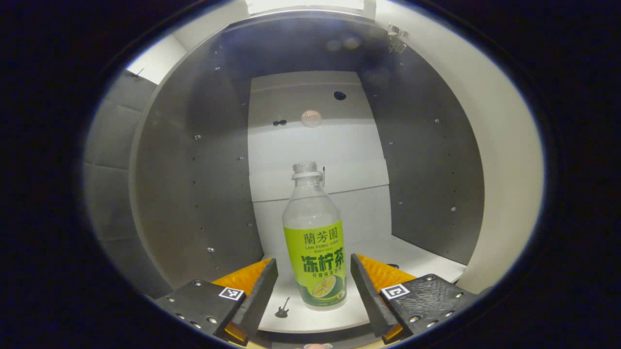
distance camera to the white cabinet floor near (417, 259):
182 mm.
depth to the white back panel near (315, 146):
336 mm.
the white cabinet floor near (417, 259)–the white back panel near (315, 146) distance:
337 mm.
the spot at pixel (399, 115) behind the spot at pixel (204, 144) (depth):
85 mm.
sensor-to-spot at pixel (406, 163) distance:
257 mm.
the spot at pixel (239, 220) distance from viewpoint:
237 mm.
